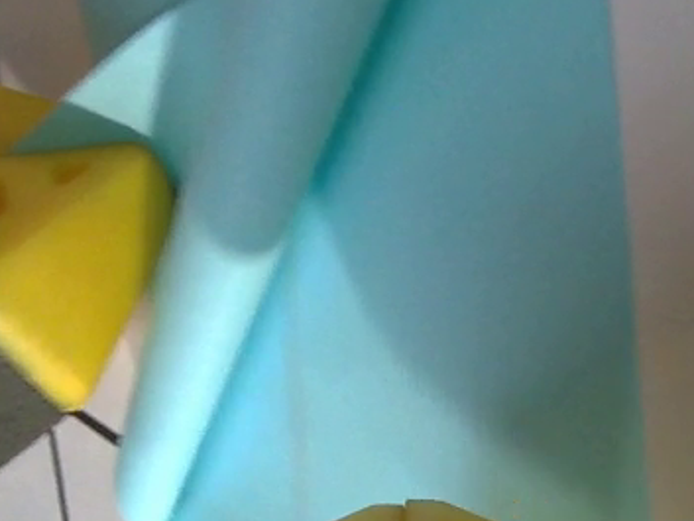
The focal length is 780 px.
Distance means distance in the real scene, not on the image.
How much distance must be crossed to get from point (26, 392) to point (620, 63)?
9.3 cm

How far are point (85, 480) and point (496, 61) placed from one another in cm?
15.8

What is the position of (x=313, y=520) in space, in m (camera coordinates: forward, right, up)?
(0.126, -0.005, -0.042)

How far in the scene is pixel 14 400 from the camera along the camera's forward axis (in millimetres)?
116

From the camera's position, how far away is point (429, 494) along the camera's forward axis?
10.5cm

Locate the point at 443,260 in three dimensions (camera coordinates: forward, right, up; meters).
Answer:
(0.093, 0.012, 0.000)

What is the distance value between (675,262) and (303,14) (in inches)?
1.87

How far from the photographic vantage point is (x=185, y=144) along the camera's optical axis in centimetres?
12.1

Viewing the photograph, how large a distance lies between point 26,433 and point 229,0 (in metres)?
0.072

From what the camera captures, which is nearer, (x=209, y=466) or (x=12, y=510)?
(x=209, y=466)

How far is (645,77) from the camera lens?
0.229 ft

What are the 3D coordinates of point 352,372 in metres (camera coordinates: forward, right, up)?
(0.110, 0.001, -0.016)

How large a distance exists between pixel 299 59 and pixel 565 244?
0.037m

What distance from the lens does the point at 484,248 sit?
0.088 meters

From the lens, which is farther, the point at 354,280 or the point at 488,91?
the point at 354,280

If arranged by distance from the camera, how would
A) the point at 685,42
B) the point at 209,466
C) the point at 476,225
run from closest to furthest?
the point at 685,42 < the point at 476,225 < the point at 209,466

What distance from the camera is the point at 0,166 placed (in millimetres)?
116

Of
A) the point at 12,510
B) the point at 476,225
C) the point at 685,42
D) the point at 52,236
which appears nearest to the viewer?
the point at 685,42

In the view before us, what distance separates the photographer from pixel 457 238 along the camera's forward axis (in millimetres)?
91

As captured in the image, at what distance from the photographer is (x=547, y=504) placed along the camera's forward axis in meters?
0.090

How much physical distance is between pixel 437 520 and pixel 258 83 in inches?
2.12

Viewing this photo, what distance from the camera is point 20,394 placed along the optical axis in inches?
4.56

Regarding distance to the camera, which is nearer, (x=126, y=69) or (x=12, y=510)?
(x=126, y=69)
